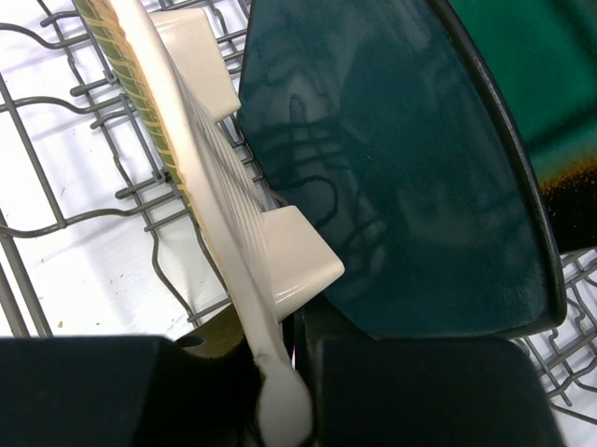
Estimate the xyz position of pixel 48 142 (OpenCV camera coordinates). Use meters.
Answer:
(-0.181, -0.060, 0.262)

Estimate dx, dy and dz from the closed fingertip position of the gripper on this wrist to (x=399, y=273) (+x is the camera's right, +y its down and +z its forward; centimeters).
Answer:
(4.9, 0.2, 1.4)

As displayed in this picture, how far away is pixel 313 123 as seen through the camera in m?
0.180

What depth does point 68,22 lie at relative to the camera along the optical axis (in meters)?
0.279

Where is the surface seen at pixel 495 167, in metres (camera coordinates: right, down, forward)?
(0.053, -0.016, 0.098)

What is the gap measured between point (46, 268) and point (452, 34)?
27.0 cm

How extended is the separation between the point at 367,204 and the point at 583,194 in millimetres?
86

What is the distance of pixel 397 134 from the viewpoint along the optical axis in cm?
13.0

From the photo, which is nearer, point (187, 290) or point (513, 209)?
point (513, 209)

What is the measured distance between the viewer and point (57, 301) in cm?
24.2

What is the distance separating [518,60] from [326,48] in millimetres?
81

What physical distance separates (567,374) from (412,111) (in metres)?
0.276

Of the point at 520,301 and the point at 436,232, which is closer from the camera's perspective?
the point at 520,301

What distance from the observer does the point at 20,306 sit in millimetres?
238

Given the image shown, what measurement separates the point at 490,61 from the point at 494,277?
106 millimetres

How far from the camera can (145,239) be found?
25.8 centimetres

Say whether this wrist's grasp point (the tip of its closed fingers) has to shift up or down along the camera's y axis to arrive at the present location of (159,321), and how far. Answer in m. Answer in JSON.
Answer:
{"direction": "down", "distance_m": 0.046}

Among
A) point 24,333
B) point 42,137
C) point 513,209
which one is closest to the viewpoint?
point 513,209

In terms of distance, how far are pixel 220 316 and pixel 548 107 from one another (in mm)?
152

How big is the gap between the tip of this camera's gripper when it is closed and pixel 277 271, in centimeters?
4.3

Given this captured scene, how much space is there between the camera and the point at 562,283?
9.3 cm

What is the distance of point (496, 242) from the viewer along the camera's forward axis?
0.107 meters

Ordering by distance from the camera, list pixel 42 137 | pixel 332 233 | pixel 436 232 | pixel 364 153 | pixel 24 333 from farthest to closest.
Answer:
pixel 42 137, pixel 24 333, pixel 332 233, pixel 364 153, pixel 436 232

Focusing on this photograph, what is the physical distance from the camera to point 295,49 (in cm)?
16.5

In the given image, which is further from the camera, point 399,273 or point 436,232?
point 399,273

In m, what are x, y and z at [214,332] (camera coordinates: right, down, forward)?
(-0.019, 0.024, 0.082)

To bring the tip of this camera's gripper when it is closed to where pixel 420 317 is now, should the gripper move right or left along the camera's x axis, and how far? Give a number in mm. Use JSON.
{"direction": "right", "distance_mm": 57}
